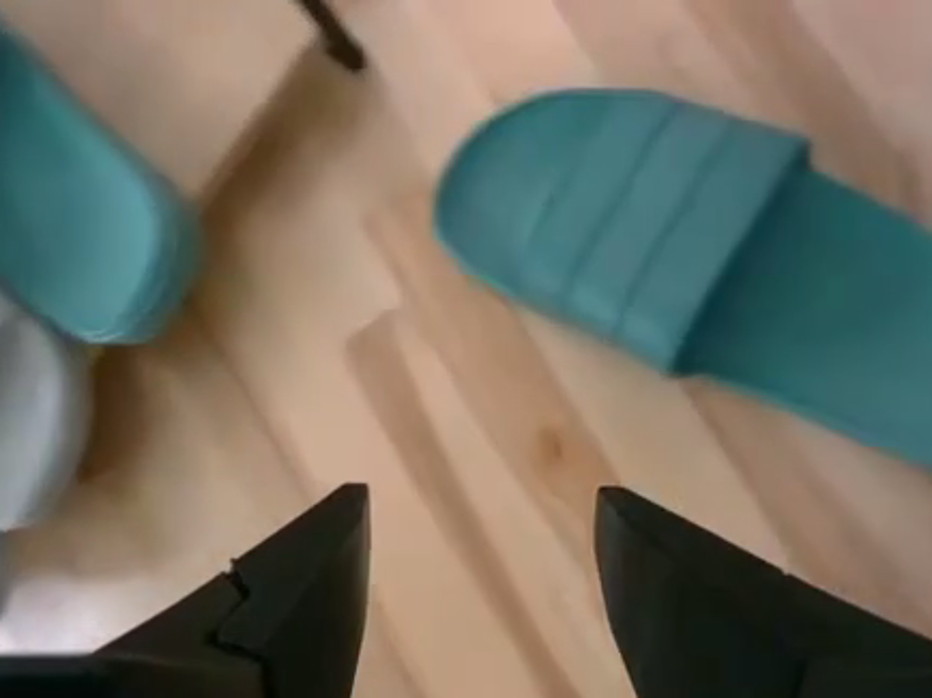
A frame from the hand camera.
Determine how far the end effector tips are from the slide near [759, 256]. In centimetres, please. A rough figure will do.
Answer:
22
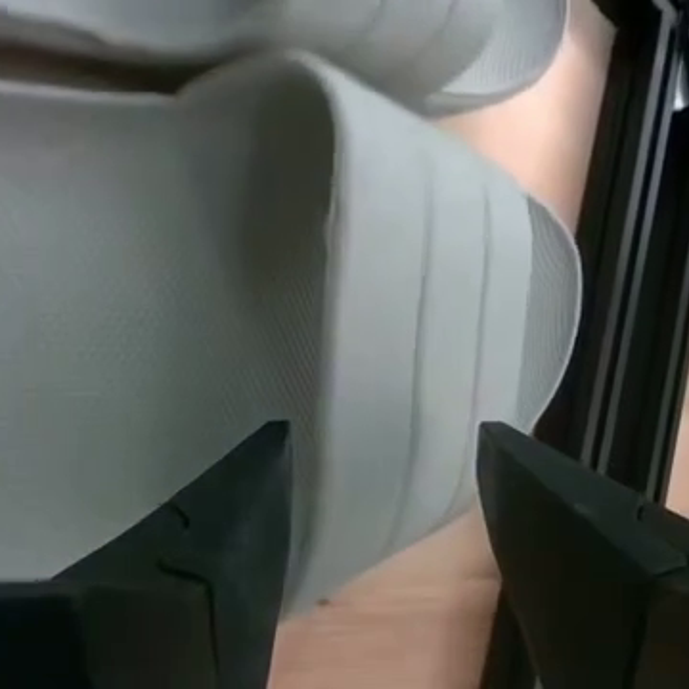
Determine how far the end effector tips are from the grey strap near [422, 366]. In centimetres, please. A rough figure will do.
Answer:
2
